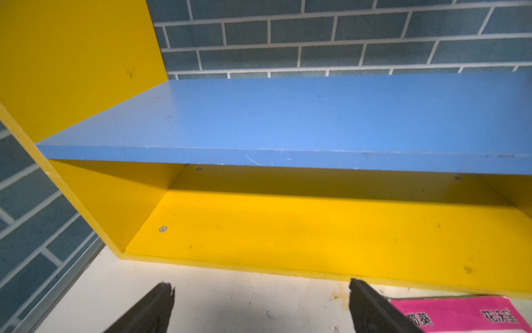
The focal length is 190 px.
Is the gripper currently to the right of the pink bag located at column 460, row 314, so that it must move left? True or false?
false
In the gripper's own coordinates, how far up or down is the pink bag located at column 460, row 314 from its approach axis? A rough figure will do. Don't use digits.
down by eight centimetres
how far ahead of the gripper tips is the pink bag located at column 460, row 314 along its axis
A rough figure will do. Don't use digits.
three centimetres
